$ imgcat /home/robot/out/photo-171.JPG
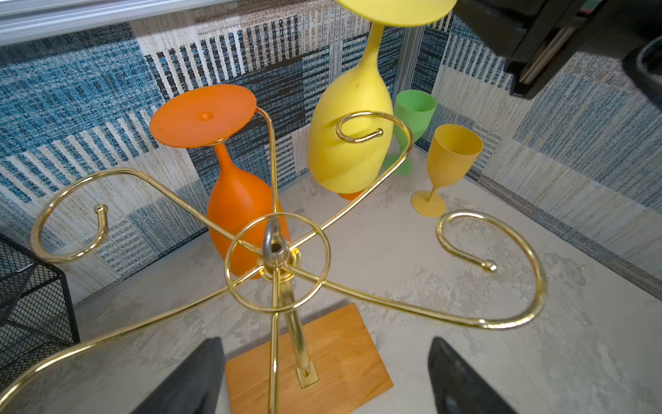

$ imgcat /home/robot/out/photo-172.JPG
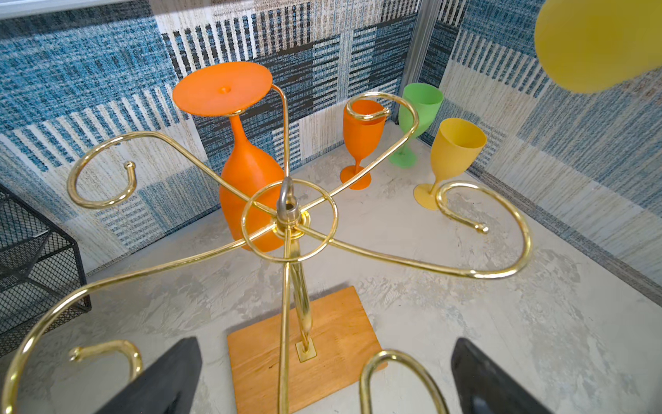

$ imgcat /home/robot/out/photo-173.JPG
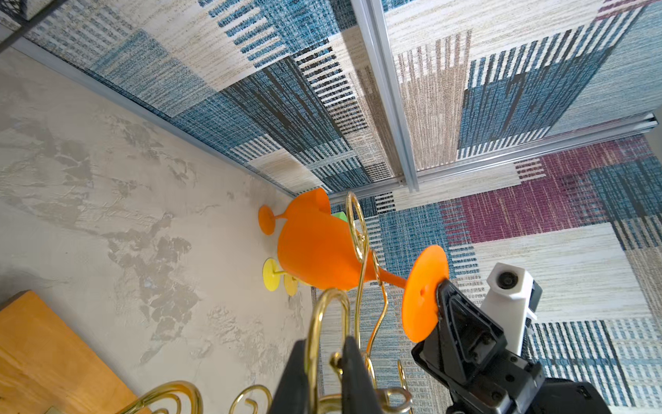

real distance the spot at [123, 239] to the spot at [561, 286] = 91.8 centimetres.
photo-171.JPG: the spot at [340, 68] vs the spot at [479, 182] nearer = The spot at [340, 68].
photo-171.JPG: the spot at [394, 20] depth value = 12.8 centimetres.
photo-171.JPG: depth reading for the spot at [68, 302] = 35.6 centimetres.
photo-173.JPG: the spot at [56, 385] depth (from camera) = 25.0 centimetres.
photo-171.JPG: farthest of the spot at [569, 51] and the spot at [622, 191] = The spot at [622, 191].
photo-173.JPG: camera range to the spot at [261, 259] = 63.3 centimetres.
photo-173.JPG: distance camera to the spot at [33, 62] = 29.2 centimetres.
